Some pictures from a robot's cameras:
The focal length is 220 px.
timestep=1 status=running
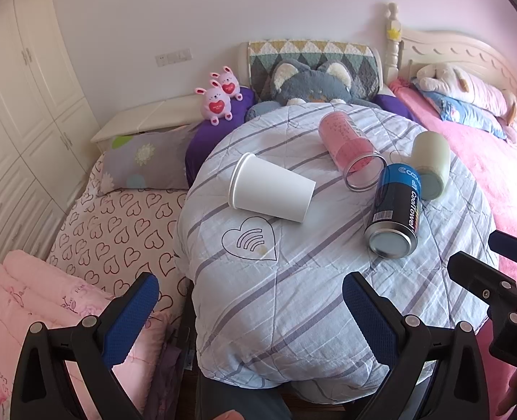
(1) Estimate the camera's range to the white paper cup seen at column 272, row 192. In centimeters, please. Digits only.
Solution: 25.4
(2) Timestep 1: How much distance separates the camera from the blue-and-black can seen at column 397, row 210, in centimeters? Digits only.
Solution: 20.5
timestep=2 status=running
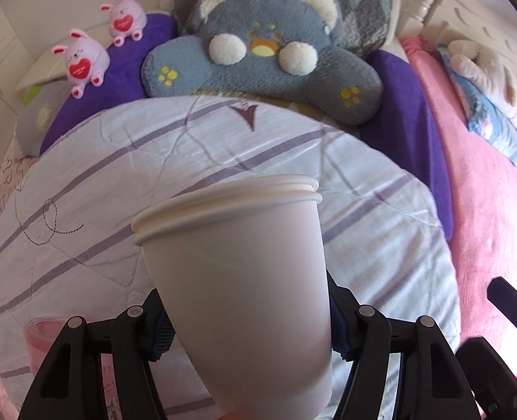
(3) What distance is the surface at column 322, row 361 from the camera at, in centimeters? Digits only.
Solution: 6.5
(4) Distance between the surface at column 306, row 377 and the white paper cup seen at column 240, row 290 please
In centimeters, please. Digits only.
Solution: 4.5
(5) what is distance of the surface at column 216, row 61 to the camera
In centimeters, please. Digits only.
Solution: 47.5
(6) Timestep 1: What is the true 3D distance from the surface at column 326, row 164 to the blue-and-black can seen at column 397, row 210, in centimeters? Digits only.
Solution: 16.9
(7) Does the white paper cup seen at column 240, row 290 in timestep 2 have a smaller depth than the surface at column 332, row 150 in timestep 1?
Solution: yes
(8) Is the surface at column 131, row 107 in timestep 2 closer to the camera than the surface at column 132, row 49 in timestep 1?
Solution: yes
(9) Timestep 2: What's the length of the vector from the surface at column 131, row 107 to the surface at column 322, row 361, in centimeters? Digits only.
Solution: 22.4
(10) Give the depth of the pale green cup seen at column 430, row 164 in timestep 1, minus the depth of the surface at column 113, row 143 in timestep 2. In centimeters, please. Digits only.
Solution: 9.8
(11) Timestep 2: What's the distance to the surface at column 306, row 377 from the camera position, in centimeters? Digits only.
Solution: 6.1
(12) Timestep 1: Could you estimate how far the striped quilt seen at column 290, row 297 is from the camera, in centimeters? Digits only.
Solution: 21.9
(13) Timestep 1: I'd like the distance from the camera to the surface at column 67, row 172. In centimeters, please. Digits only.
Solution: 126.9
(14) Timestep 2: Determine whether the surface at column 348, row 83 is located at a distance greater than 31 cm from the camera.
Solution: yes
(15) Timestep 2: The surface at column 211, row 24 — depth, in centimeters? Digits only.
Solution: 42.5
